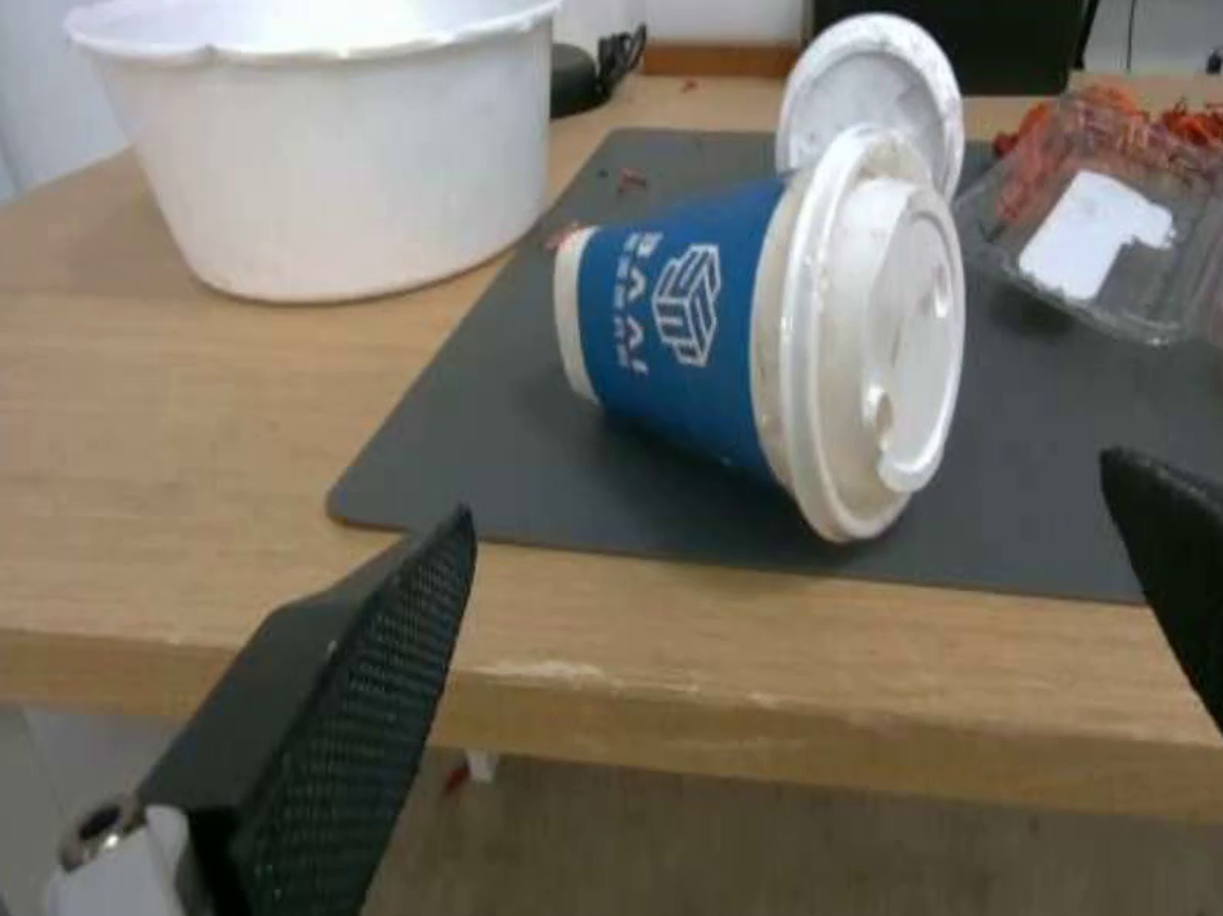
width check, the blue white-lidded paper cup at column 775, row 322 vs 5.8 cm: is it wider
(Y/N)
Y
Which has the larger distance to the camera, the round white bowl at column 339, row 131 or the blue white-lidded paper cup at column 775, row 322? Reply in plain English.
When the round white bowl at column 339, row 131 and the blue white-lidded paper cup at column 775, row 322 are compared by camera distance, the farther is the round white bowl.
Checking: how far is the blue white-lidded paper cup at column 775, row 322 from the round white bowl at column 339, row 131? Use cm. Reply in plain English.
Going straight from the blue white-lidded paper cup at column 775, row 322 to the round white bowl at column 339, row 131 covers 23.5 cm.
